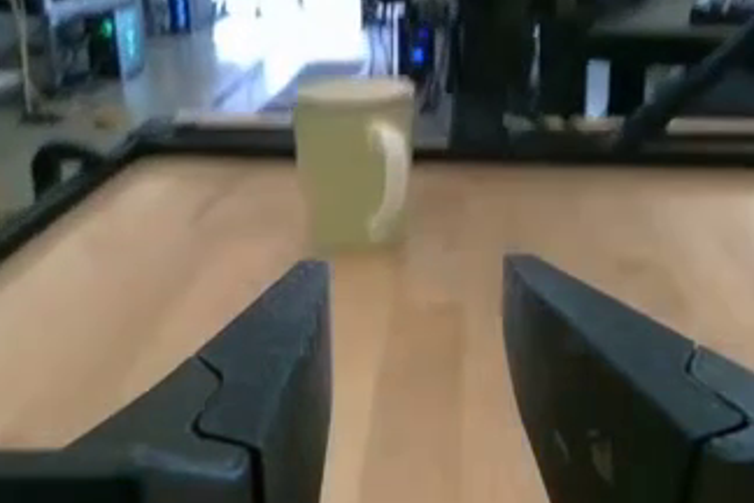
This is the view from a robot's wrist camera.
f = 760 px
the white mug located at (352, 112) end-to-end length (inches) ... 4.9
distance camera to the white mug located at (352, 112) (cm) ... 53.4
